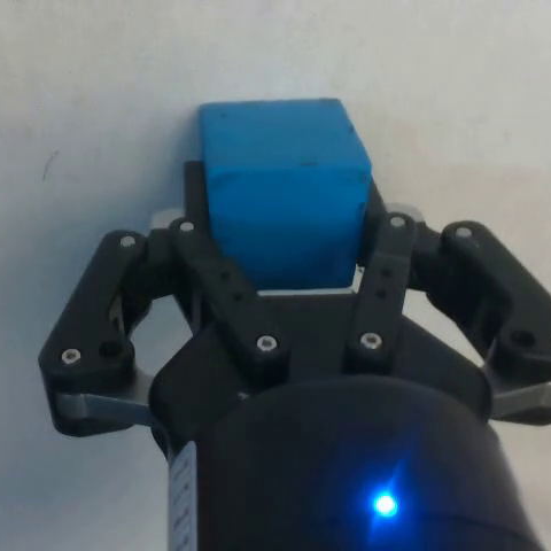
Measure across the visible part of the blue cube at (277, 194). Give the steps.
Actual size ≈ 4.6 cm
Opposite edges: (208, 197), (368, 192)
Size in pixels = √((368 - 208)² + (197 - 192)²) = 160 px
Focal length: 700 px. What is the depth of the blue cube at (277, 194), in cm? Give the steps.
Distance from the camera = focal length · actual size / size in pixels = 700 · 4.6 / 160 = 20.1 cm
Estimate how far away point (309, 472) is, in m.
0.107
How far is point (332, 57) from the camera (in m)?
0.242
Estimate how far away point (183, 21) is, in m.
0.231
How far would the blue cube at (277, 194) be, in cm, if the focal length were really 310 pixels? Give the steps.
Distance from the camera = focal length · actual size / size in pixels = 310 · 4.6 / 160 = 8.9 cm
